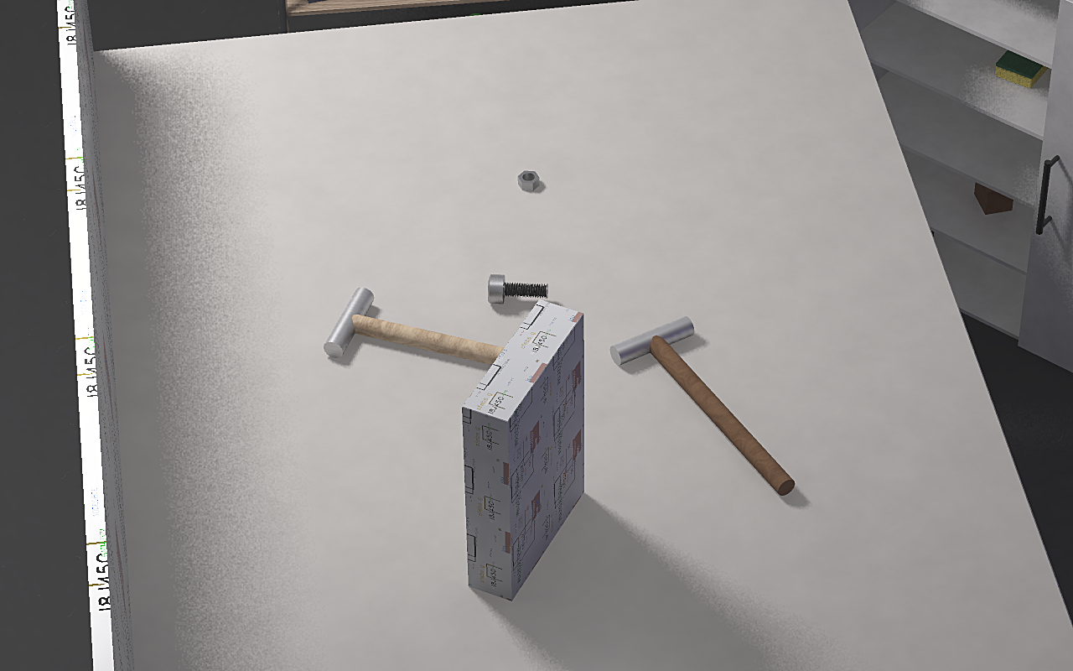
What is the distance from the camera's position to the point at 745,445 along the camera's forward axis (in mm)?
3941

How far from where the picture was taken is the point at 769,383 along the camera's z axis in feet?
13.305

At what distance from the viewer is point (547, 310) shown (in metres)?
3.722

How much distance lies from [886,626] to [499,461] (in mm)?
503

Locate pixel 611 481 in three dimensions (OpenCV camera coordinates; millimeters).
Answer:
(92, 178, 3929)

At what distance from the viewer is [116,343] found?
412.4 cm

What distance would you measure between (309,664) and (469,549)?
228 millimetres

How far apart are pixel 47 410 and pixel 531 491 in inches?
64.81

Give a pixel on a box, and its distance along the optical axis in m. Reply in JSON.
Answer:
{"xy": [524, 449], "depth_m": 3.665}

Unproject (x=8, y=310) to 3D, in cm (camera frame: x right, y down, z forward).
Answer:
(-87.8, -4.1, 535.8)

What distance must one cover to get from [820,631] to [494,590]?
0.384 meters

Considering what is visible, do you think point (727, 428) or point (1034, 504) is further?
point (1034, 504)

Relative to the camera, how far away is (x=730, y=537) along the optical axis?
385.8 centimetres

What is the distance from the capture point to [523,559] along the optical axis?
12.392 feet

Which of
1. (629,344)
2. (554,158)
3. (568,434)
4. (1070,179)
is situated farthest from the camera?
(1070,179)

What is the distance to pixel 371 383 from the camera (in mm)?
4063

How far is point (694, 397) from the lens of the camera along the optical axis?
4.015 m

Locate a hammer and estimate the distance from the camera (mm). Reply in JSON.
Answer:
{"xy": [702, 395], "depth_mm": 4006}

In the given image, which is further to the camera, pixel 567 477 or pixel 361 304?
pixel 361 304
